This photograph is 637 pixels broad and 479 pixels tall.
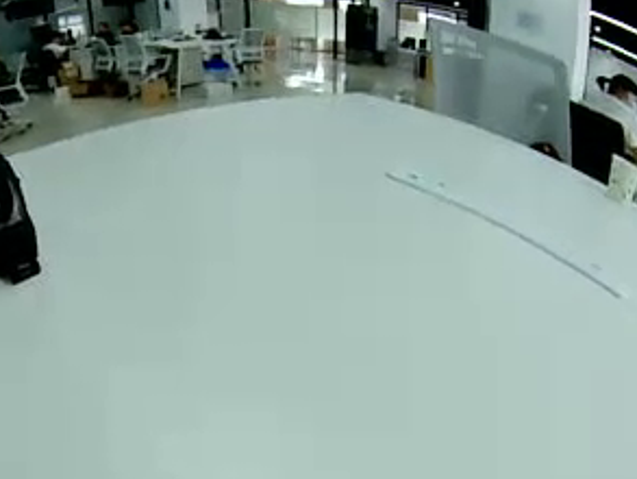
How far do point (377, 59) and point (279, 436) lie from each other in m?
5.848

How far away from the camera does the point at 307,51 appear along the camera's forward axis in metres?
5.436

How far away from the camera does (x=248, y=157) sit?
0.502m

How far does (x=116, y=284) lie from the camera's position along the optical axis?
27.4cm

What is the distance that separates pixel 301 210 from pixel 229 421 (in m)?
0.230

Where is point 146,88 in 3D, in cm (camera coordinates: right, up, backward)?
(-153.9, 156.0, -416.6)

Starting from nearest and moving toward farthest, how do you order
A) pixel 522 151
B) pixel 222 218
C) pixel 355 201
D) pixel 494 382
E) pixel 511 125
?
pixel 494 382
pixel 222 218
pixel 355 201
pixel 522 151
pixel 511 125

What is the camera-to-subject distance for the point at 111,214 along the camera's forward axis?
0.363 m

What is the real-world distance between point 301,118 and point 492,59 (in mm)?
732

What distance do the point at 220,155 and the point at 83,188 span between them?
155 millimetres

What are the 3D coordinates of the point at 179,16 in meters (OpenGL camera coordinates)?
(-1.300, 2.578, -4.608)

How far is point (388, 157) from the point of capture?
0.559 metres

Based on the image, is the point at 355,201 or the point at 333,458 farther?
the point at 355,201

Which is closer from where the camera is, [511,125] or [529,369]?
[529,369]

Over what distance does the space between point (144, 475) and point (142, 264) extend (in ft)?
0.547

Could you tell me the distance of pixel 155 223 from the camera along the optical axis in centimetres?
35.0

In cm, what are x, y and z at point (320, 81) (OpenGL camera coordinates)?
(11.3, 166.0, -468.6)

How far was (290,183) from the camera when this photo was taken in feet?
1.452

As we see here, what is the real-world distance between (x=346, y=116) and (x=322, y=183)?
12.77 inches

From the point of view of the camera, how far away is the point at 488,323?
288 millimetres

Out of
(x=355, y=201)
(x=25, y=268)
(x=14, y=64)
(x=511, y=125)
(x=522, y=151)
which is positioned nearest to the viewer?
(x=25, y=268)

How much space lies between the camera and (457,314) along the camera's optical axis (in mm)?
291
